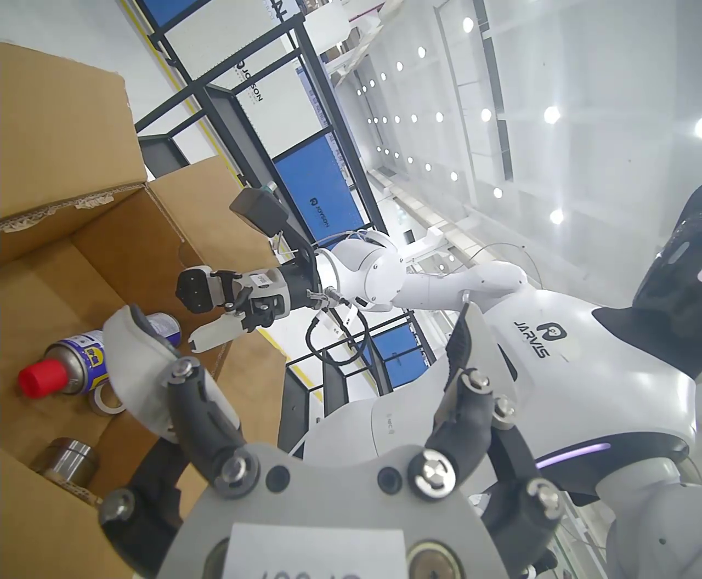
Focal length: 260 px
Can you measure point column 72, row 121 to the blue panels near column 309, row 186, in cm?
~275.2 centimetres
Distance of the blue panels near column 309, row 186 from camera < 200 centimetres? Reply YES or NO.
NO.
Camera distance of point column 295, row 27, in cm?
The camera is 65.5 centimetres from point column 295, row 27.
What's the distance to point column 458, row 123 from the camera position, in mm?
Around 5380 millimetres.
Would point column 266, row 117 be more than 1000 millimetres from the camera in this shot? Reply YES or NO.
YES.
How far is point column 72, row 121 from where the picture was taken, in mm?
I'd estimate 205 millimetres.
